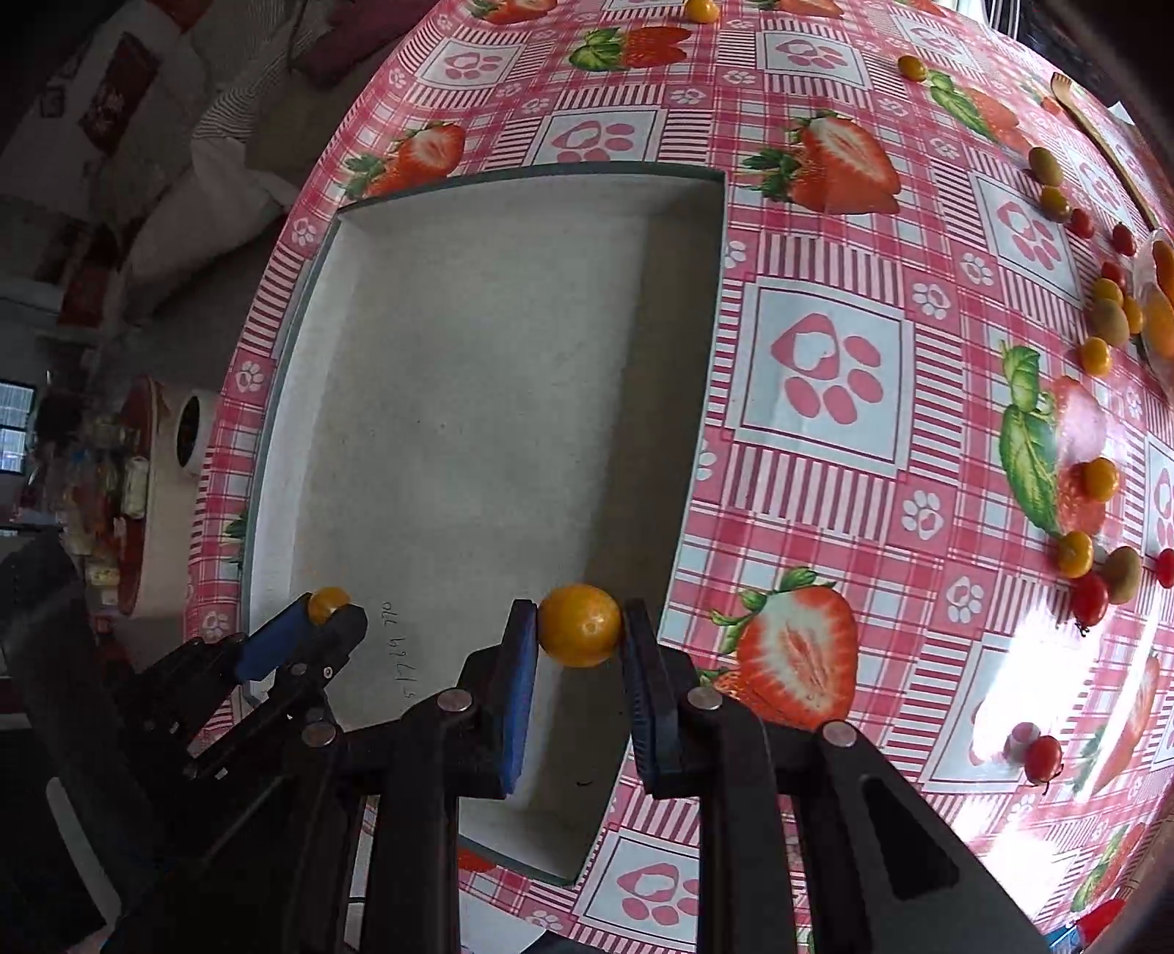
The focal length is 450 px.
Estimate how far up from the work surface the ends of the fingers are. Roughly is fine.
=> 5 centimeters.
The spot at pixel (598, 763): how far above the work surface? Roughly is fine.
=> 0 centimeters.
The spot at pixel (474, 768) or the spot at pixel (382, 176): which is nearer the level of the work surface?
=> The spot at pixel (382, 176).
